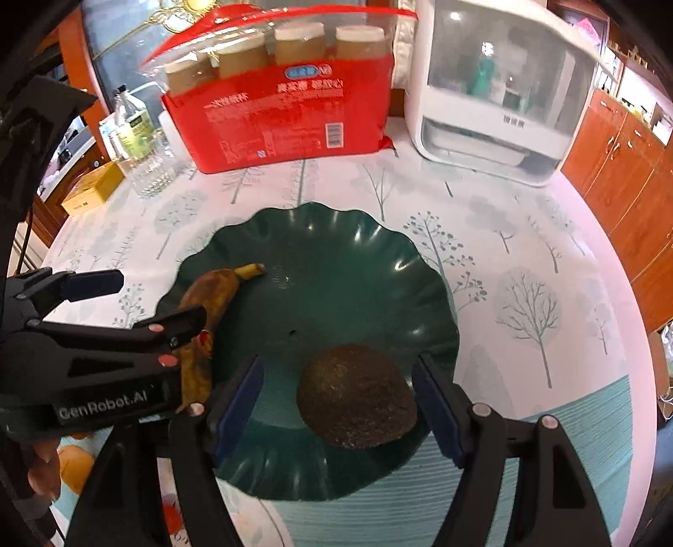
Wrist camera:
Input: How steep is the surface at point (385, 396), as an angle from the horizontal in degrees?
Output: 21°.
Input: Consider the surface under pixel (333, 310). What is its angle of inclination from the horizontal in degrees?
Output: 3°.
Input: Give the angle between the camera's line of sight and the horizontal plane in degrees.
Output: 57°.
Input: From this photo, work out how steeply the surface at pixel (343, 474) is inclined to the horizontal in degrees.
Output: 31°.
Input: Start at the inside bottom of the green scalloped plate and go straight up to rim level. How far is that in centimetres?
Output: 1.9cm.
